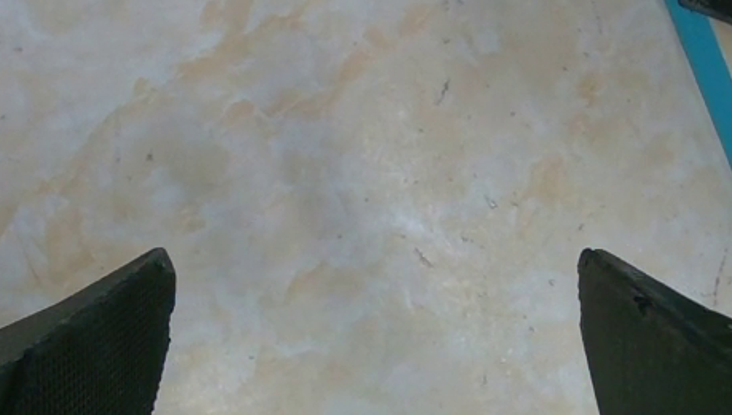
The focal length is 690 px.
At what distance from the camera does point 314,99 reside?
0.885 ft

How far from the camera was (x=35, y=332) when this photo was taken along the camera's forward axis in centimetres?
9.9

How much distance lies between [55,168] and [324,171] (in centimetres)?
9.7

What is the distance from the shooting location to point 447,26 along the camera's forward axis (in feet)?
0.942

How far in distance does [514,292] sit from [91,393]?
0.220m

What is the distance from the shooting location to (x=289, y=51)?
10.47 inches

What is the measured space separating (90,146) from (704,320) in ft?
0.685

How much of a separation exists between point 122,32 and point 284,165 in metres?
0.076

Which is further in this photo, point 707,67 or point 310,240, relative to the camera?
point 707,67

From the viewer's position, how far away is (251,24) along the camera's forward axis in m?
0.261

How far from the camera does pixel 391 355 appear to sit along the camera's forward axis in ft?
0.926

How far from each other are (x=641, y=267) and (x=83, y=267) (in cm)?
24.1

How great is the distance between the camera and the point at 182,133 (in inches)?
10.00

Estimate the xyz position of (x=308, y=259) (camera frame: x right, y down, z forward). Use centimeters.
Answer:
(-2.2, 2.0, 27.0)

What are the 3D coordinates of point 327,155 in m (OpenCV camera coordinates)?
(-0.015, -0.021, 0.272)

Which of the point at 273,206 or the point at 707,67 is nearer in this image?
the point at 273,206

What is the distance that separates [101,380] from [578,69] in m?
0.258

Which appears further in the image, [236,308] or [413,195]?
[413,195]

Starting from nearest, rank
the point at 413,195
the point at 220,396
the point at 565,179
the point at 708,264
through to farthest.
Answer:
the point at 220,396 < the point at 413,195 < the point at 565,179 < the point at 708,264

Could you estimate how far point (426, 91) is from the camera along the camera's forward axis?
0.935 feet

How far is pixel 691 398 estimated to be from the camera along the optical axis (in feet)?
0.317

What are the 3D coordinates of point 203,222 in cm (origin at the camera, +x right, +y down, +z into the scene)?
(-6.0, 0.5, 25.7)

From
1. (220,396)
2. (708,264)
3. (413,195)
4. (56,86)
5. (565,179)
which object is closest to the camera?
(56,86)
